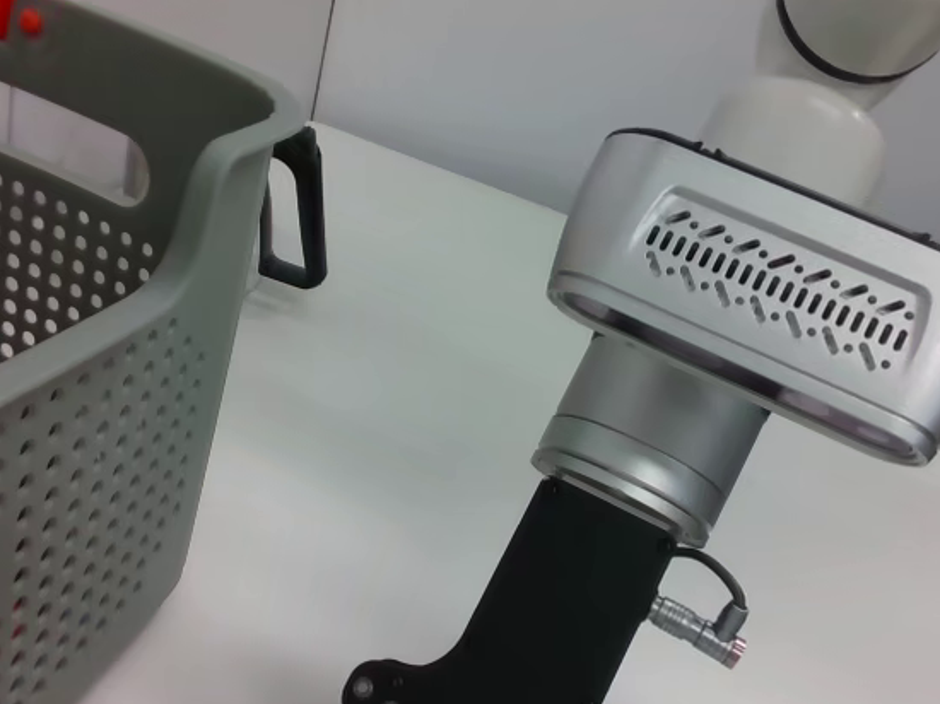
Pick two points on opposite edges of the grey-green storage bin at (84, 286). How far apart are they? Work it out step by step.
True span ≈ 22.3 cm
Edges: (101, 14), (101, 672)
Span in pixels = 672 - 14 = 658 px
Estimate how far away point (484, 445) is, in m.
0.55
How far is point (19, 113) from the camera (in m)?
0.59
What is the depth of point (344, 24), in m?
0.92
